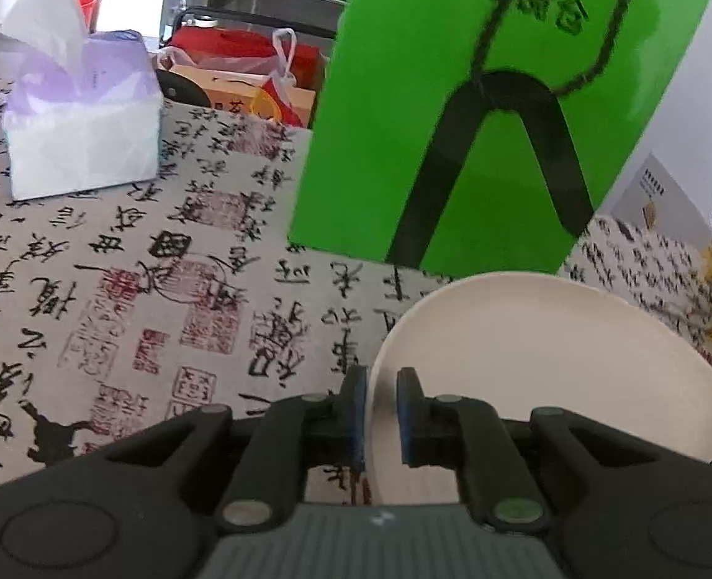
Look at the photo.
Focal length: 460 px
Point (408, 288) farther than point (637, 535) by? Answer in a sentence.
Behind point (637, 535), at a greater camera distance, sits point (408, 288), by 228 mm.

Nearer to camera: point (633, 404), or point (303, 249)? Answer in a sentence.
Of point (633, 404) and point (303, 249), the camera is closer to point (633, 404).

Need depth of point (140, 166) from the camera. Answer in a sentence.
Point (140, 166) lies at roughly 268 mm from the camera.

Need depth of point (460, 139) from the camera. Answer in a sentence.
The depth of point (460, 139) is 227 mm.

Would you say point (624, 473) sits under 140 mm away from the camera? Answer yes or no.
Yes

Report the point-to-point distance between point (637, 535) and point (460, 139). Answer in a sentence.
In the real scene, point (637, 535) and point (460, 139) are separated by 212 mm, point to point.

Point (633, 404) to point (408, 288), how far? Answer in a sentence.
The estimated distance from point (408, 288) to point (633, 404) is 148 mm.

